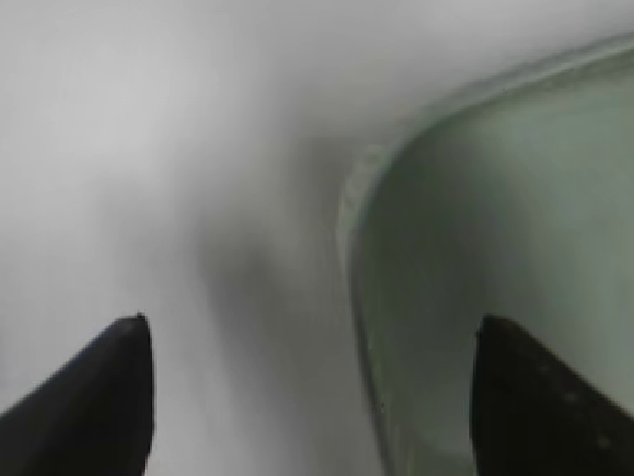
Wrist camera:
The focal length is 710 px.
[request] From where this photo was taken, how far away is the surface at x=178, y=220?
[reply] Around 24.3cm.
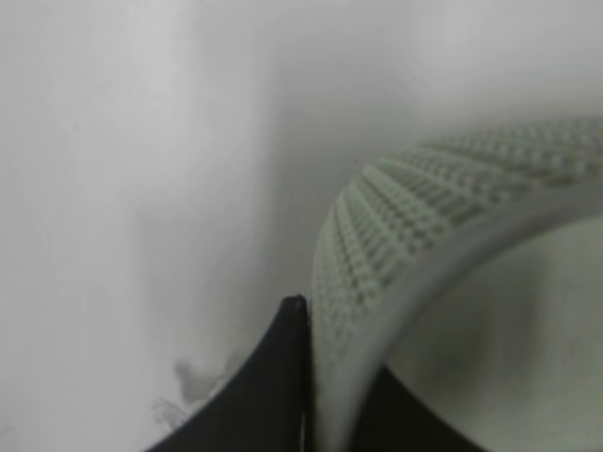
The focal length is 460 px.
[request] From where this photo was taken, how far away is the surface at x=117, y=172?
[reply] Around 17.2cm.
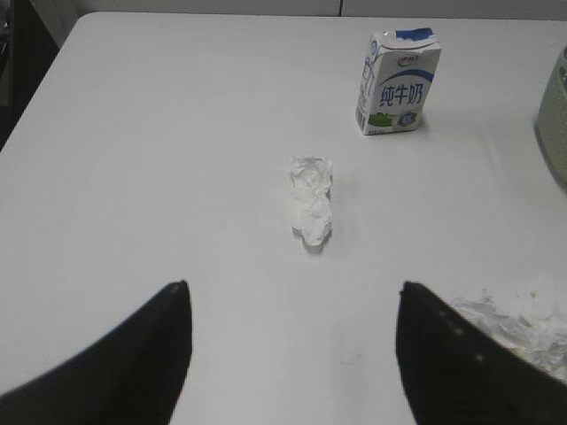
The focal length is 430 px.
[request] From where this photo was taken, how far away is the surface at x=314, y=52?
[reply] Around 58.3cm.
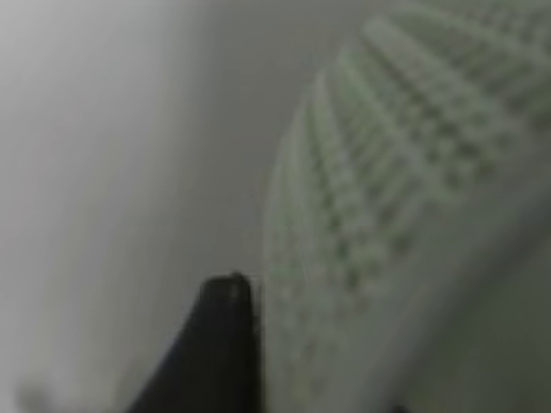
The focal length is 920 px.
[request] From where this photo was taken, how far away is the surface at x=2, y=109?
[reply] Around 17.9cm.
